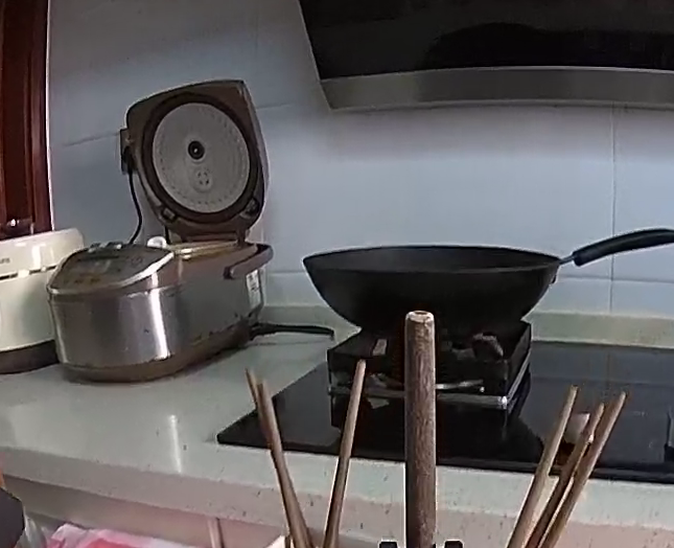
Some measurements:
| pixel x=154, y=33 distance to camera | 1.229 m |
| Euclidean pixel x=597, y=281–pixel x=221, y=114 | 0.668 m |
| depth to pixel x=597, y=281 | 0.974 m |
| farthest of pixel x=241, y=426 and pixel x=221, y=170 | pixel x=221, y=170 |
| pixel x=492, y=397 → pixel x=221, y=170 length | 0.638 m |
